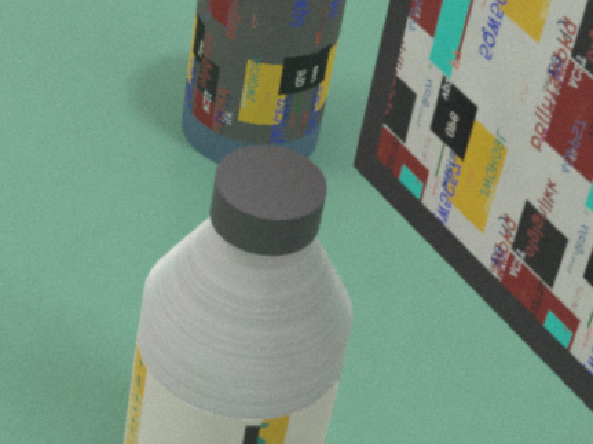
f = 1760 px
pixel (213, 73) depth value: 67.9 centimeters
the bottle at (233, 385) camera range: 47.7 centimeters
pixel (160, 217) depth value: 67.5 centimeters
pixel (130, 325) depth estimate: 63.1 centimeters
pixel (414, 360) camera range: 63.9 centimeters
